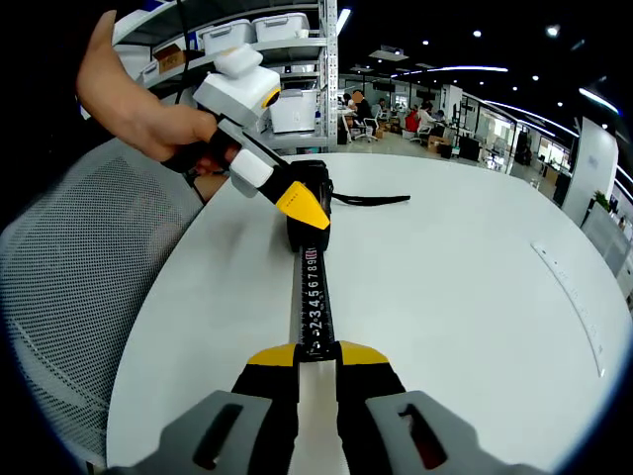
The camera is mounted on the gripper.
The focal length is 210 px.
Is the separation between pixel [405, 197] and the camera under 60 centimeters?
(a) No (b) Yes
(b) Yes
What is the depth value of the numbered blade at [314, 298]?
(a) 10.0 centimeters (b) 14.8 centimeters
(b) 14.8 centimeters
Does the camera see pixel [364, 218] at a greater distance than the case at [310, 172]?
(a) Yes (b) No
(a) Yes
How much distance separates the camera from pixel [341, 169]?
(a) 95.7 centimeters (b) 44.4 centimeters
(b) 44.4 centimeters
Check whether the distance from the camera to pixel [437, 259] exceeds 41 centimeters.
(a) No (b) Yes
(a) No
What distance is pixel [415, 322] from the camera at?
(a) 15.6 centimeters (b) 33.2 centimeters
(a) 15.6 centimeters
